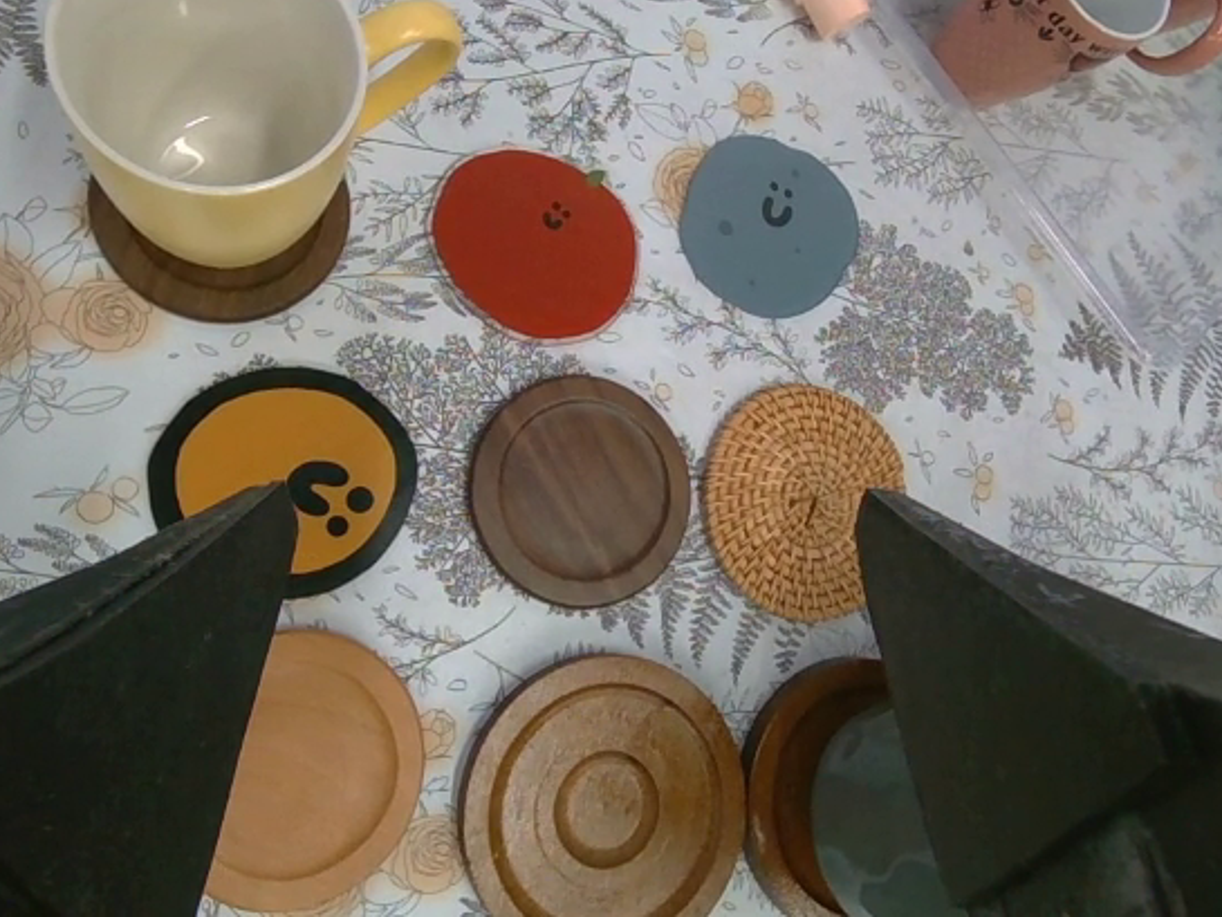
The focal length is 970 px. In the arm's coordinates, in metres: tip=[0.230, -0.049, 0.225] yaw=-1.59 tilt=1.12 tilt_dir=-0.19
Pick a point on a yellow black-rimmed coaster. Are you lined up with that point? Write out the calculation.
Yellow black-rimmed coaster: at (285, 424)
Going straight down, the gripper lands at: (385, 561)
Offset right in the picture ~ -0.038 m
Offset up in the picture ~ 0.047 m
Picture right, in the arm's axes = (cos(yaw), sin(yaw)) = (cos(-1.59), sin(-1.59)) = (-0.019, -1.000)
Picture up, in the arm's axes = (-sin(yaw), cos(yaw)) = (1.000, -0.019)
Move = offset right * picture right + offset up * picture up = -0.038 * (-0.019, -1.000) + 0.047 * (1.000, -0.019) = (0.048, 0.037) m
New position = tip + move = (0.230, -0.049) + (0.048, 0.037) = (0.278, -0.012) m
Length of the move = sqrt(0.048**2 + 0.037**2) = 0.061 m
Lined up (within 0.02 m)? 0.061 >= 0.02, so no
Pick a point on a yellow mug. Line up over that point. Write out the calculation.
Yellow mug: at (214, 52)
Going straight down, the gripper lands at: (385, 561)
Offset right in the picture ~ -0.070 m
Offset up in the picture ~ 0.163 m
Picture right, in the arm's axes = (cos(yaw), sin(yaw)) = (cos(-1.59), sin(-1.59)) = (-0.019, -1.000)
Picture up, in the arm's axes = (-sin(yaw), cos(yaw)) = (1.000, -0.019)
Move = offset right * picture right + offset up * picture up = -0.070 * (-0.019, -1.000) + 0.163 * (1.000, -0.019) = (0.164, 0.067) m
New position = tip + move = (0.230, -0.049) + (0.164, 0.067) = (0.394, 0.018) m
Length of the move = sqrt(0.164**2 + 0.067**2) = 0.177 m
Lined up to begin with (within 0.02 m)? 0.177 >= 0.02, so no
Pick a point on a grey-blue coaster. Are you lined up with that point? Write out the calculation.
Grey-blue coaster: at (767, 223)
Going straight down, the gripper lands at: (385, 561)
Offset right in the picture ~ 0.161 m
Offset up in the picture ~ 0.151 m
Picture right, in the arm's axes = (cos(yaw), sin(yaw)) = (cos(-1.59), sin(-1.59)) = (-0.019, -1.000)
Picture up, in the arm's axes = (-sin(yaw), cos(yaw)) = (1.000, -0.019)
Move = offset right * picture right + offset up * picture up = 0.161 * (-0.019, -1.000) + 0.151 * (1.000, -0.019) = (0.148, -0.164) m
New position = tip + move = (0.230, -0.049) + (0.148, -0.164) = (0.378, -0.213) m
Length of the move = sqrt(0.148**2 + (-0.164)**2) = 0.221 m
Lined up (within 0.02 m)? 0.221 >= 0.02, so no
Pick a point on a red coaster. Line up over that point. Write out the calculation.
Red coaster: at (537, 249)
Going straight down, the gripper lands at: (385, 561)
Offset right in the picture ~ 0.055 m
Offset up in the picture ~ 0.124 m
Picture right, in the arm's axes = (cos(yaw), sin(yaw)) = (cos(-1.59), sin(-1.59)) = (-0.019, -1.000)
Picture up, in the arm's axes = (-sin(yaw), cos(yaw)) = (1.000, -0.019)
Move = offset right * picture right + offset up * picture up = 0.055 * (-0.019, -1.000) + 0.124 * (1.000, -0.019) = (0.123, -0.057) m
New position = tip + move = (0.230, -0.049) + (0.123, -0.057) = (0.353, -0.106) m
Length of the move = sqrt(0.123**2 + (-0.057)**2) = 0.136 m
Lined up to begin with (within 0.02 m)? 0.136 >= 0.02, so no
